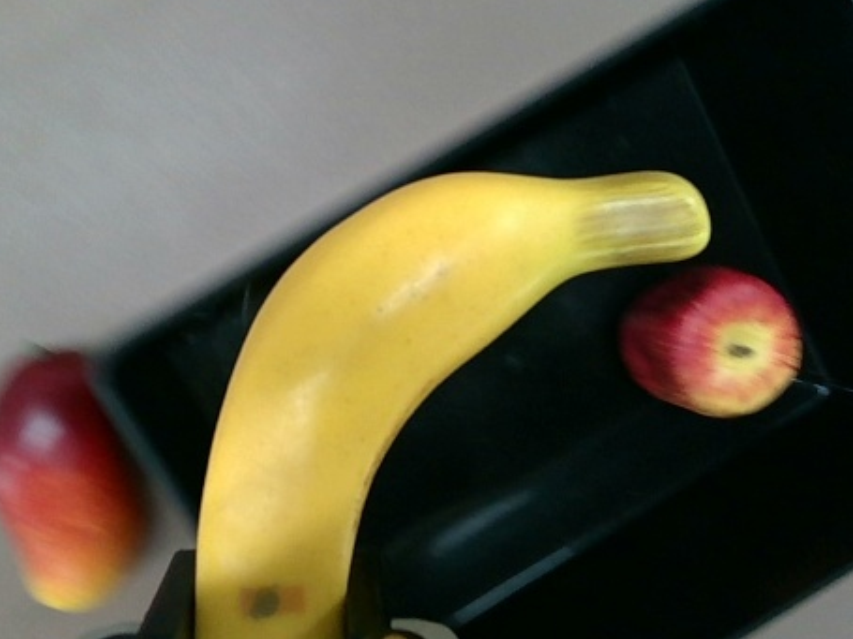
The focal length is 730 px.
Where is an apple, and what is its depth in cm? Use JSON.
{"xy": [711, 338], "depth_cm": 33.1}
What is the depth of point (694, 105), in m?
0.38
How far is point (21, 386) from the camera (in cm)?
31.5
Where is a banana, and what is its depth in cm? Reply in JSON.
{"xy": [411, 285], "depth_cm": 13.5}
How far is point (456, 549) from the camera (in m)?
0.39
